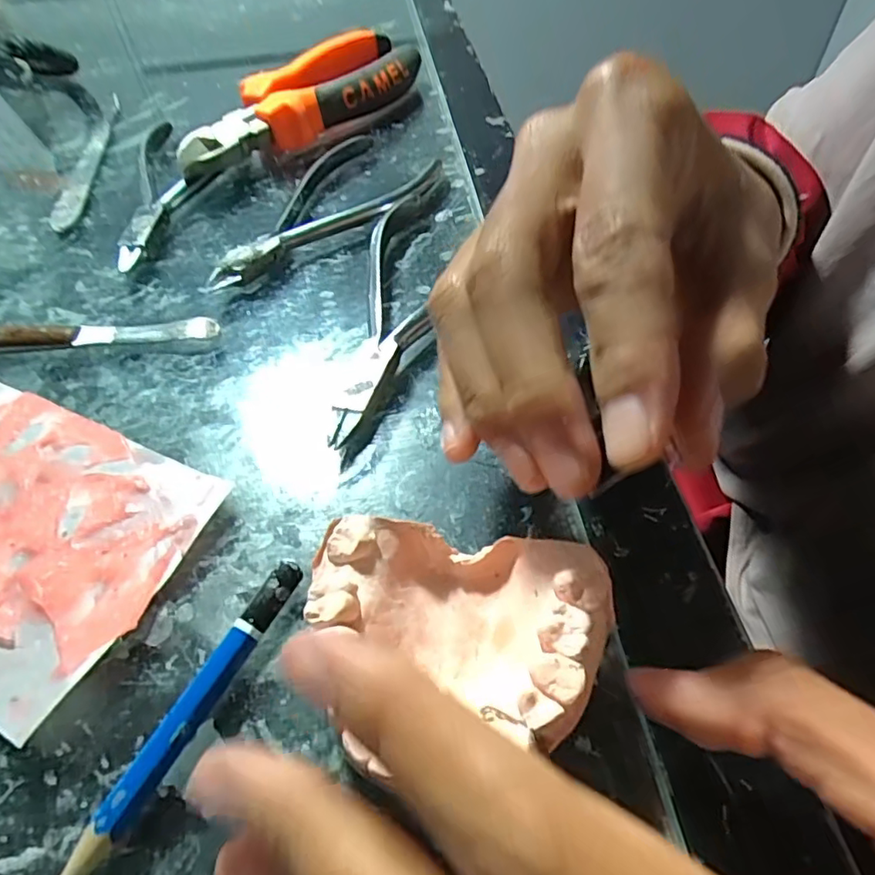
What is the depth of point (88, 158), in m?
0.29
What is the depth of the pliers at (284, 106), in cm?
29.8
